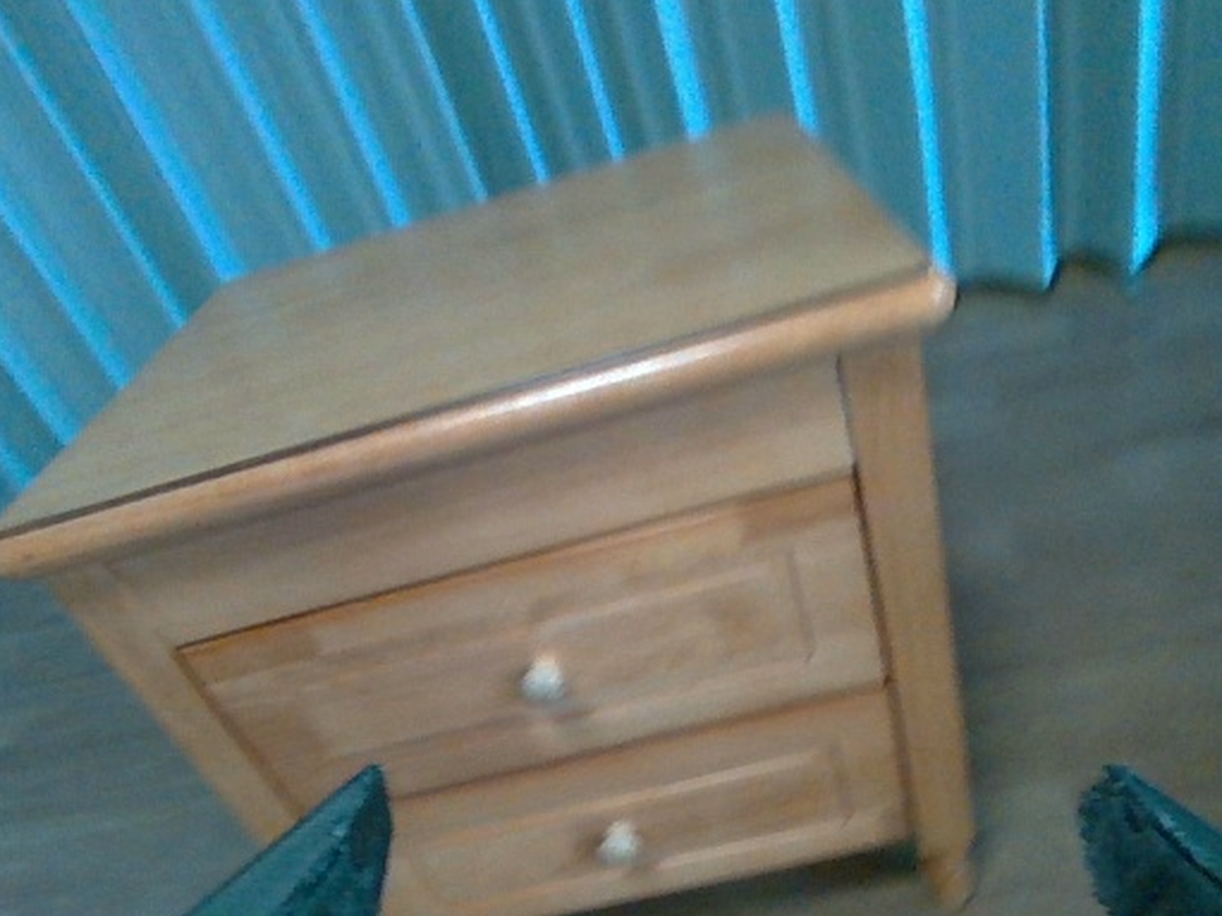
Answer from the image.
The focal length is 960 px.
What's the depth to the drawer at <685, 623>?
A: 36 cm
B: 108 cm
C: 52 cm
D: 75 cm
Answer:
C
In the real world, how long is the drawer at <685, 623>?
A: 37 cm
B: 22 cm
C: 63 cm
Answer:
A
